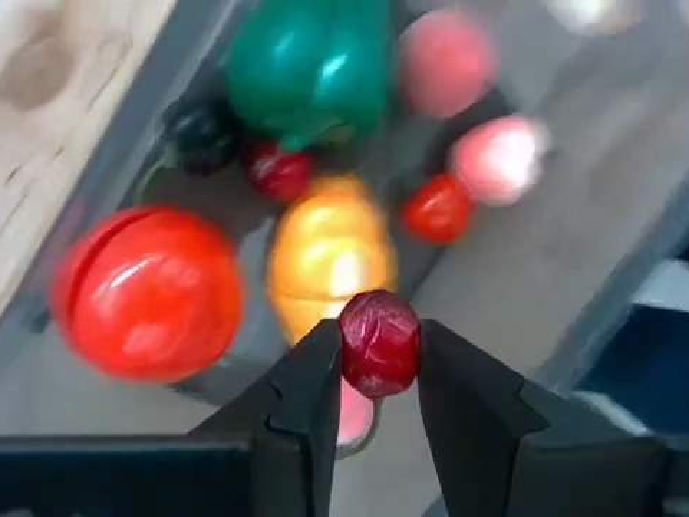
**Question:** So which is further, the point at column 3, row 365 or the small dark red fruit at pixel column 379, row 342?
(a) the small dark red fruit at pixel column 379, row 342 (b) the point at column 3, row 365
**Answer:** b

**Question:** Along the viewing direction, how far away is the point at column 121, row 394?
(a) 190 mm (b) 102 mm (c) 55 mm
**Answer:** a

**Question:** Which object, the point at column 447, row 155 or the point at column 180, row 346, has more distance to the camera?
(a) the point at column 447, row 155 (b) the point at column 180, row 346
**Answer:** a

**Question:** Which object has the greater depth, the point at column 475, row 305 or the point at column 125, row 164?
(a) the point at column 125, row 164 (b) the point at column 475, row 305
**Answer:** b

